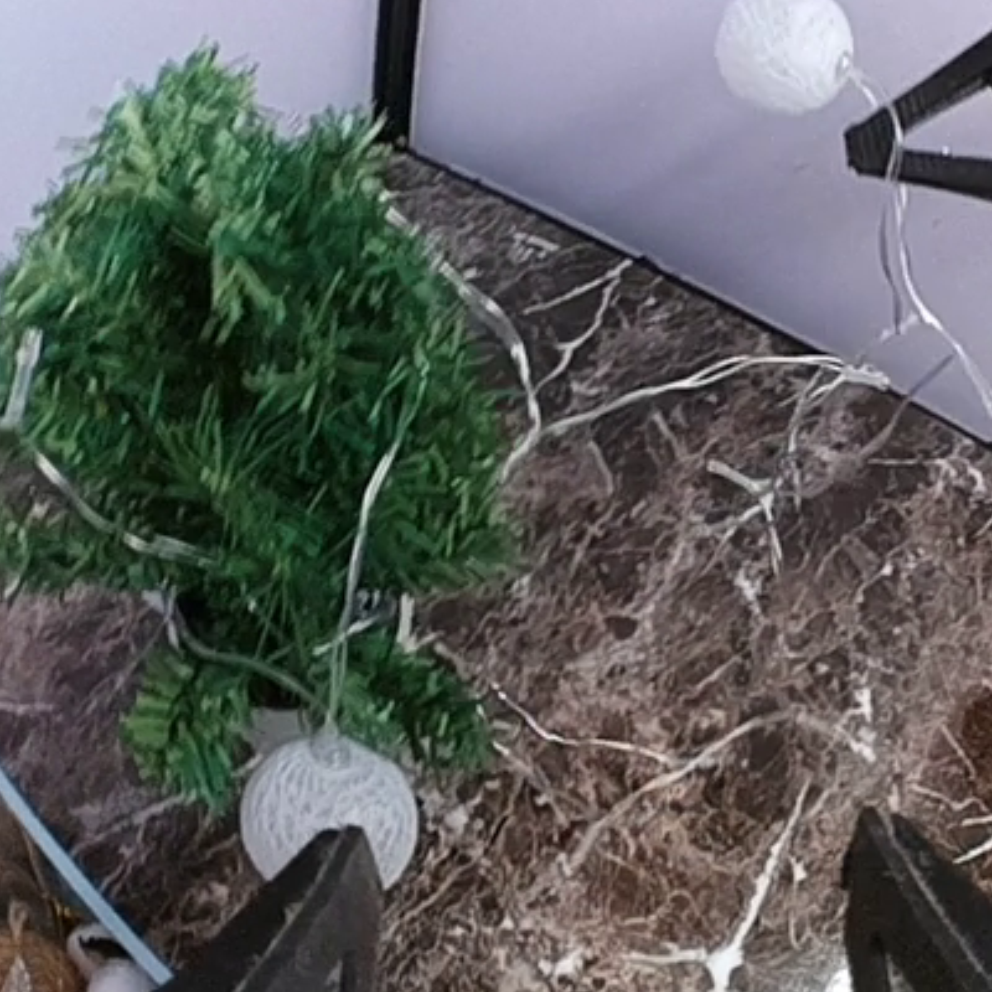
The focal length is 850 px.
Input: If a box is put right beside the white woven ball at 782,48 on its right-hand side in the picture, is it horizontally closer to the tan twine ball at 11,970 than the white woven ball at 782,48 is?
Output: no
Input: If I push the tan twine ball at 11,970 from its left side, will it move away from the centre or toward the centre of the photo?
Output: toward the centre
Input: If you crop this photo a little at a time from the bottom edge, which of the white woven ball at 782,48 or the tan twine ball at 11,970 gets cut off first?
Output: the tan twine ball
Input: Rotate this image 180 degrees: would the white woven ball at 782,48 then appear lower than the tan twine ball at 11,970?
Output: yes
